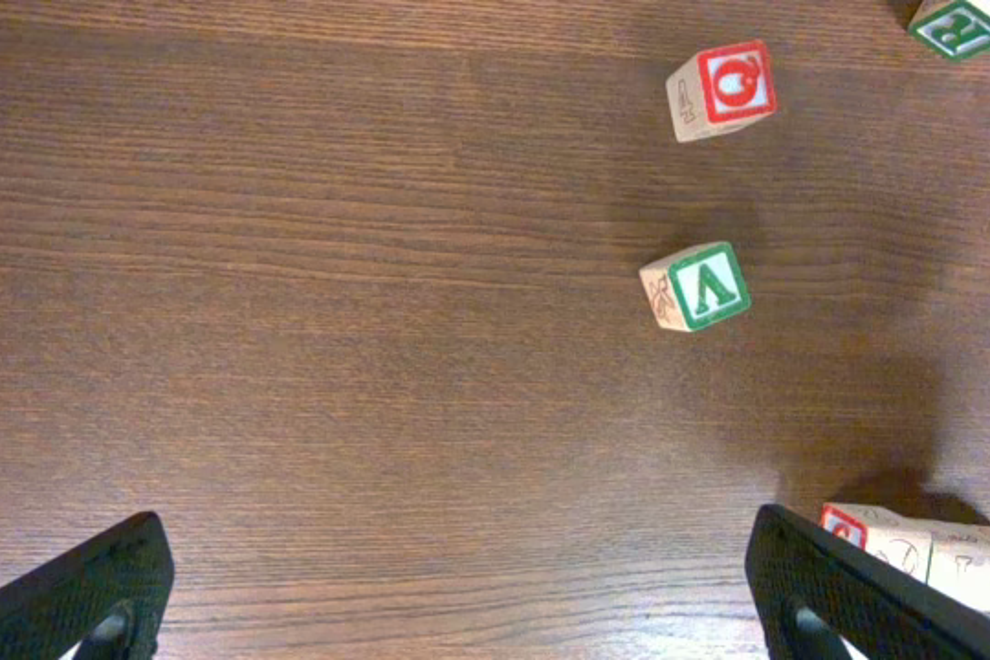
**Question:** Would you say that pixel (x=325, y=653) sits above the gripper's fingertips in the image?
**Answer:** no

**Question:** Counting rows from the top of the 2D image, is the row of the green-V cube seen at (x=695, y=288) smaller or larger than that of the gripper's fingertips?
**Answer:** smaller

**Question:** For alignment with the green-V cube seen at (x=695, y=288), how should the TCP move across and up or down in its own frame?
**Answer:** 97 mm to the right; 20 mm down

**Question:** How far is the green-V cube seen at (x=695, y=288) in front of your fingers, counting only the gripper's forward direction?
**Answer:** 159 mm

